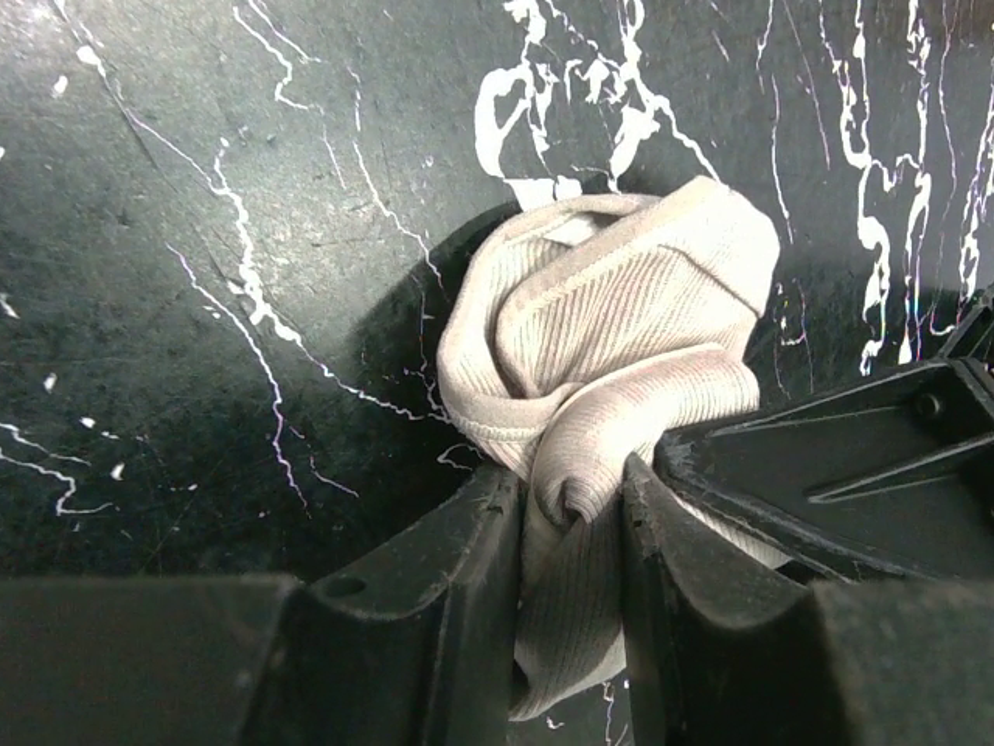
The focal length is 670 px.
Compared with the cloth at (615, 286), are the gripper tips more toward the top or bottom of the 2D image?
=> The gripper tips are closer to the bottom edge than the cloth at (615, 286).
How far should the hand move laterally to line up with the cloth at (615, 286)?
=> Around 1.0 centimetres right.
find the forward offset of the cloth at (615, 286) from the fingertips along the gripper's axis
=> 2.2 centimetres.
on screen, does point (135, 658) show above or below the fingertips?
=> In the image, point (135, 658) is below the fingertips.
